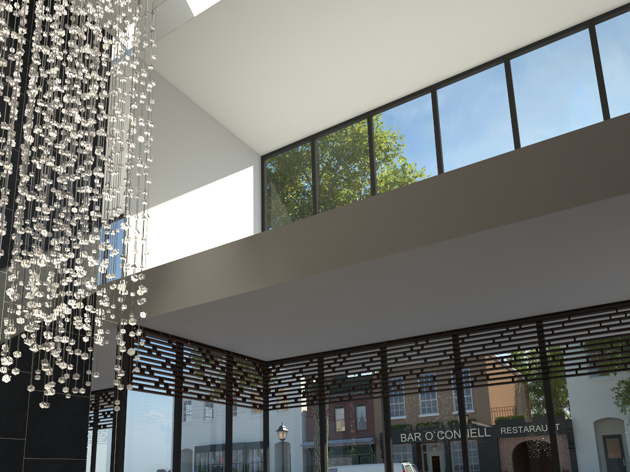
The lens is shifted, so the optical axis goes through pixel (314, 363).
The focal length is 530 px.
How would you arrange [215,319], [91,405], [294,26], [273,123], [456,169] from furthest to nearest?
[273,123]
[294,26]
[215,319]
[91,405]
[456,169]

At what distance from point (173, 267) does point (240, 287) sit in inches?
35.1

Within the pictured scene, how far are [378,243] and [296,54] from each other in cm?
343

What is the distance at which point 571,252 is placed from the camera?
3848 millimetres

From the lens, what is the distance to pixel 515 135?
5.85 metres

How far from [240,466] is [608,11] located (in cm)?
641

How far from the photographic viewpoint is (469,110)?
622 cm

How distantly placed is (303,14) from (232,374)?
3959 mm

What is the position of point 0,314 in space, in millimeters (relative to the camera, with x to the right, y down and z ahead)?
(-2515, -393, 4249)

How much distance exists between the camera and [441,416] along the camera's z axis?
5778 mm

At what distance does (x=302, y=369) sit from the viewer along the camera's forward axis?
6814mm

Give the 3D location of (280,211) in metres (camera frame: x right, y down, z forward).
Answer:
(-0.48, -2.14, 7.49)

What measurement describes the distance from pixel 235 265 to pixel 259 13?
2.89m

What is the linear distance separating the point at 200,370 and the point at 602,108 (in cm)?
503

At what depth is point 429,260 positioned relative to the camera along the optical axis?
392 centimetres

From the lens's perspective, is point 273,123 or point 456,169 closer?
point 456,169

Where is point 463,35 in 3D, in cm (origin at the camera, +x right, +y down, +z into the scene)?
(162, -358, 580)

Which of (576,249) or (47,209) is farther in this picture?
(576,249)

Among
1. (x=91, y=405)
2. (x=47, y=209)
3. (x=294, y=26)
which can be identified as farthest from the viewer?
(x=294, y=26)

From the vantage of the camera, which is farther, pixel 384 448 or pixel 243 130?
pixel 243 130

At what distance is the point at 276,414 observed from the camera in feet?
22.8

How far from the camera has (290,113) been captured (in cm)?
695

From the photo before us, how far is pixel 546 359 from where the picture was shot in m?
5.29
